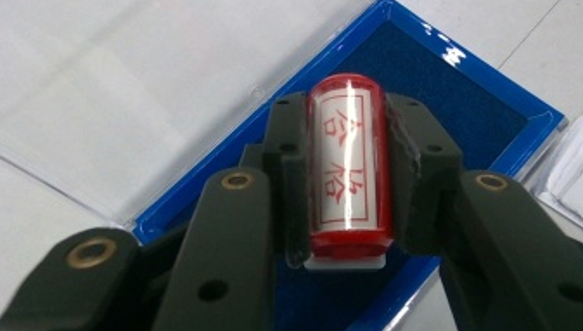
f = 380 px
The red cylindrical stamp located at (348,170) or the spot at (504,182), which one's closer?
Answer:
spot at (504,182)
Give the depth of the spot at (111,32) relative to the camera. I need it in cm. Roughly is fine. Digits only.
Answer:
18
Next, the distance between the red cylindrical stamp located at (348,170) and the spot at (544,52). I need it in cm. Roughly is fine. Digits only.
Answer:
12
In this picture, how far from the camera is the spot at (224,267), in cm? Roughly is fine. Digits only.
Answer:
6
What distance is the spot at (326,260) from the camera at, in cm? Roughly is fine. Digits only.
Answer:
11
